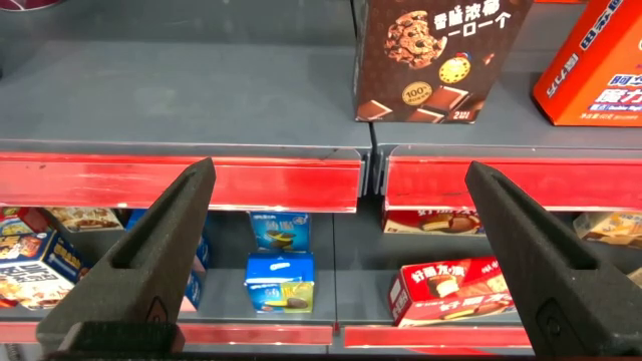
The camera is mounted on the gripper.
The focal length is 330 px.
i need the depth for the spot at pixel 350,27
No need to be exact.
around 0.34 m
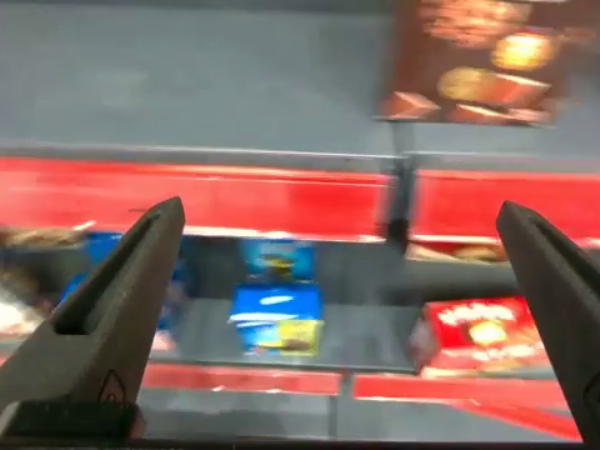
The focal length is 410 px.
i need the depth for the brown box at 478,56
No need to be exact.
around 0.19 m
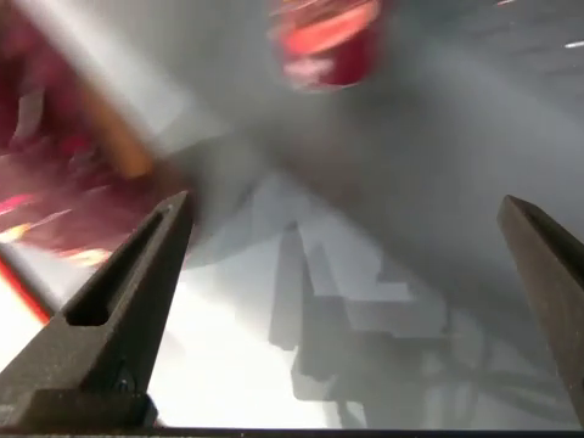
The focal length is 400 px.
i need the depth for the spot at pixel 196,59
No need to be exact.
around 0.30 m
